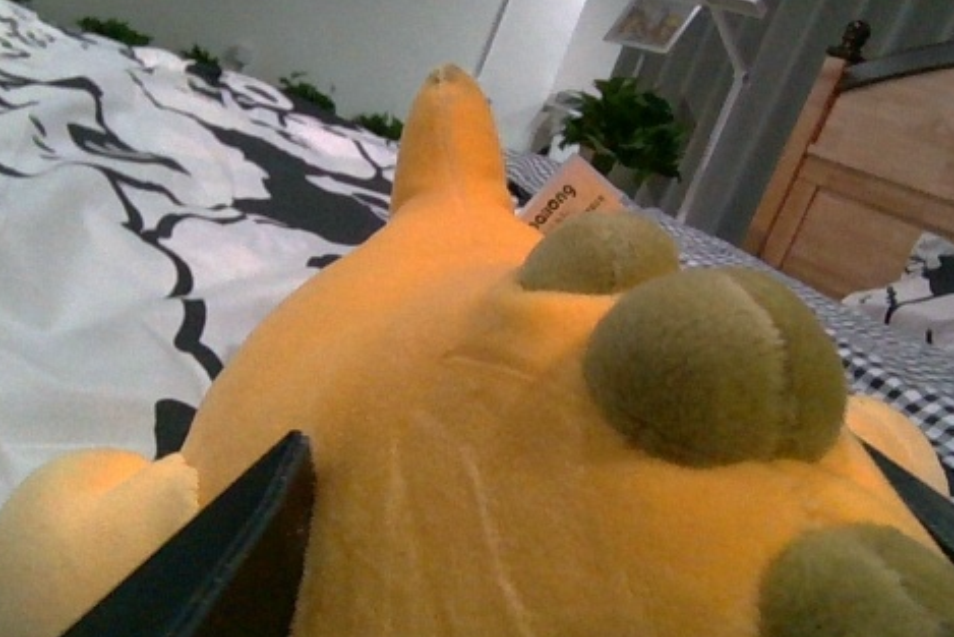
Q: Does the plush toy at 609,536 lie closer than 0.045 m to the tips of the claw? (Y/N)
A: Y
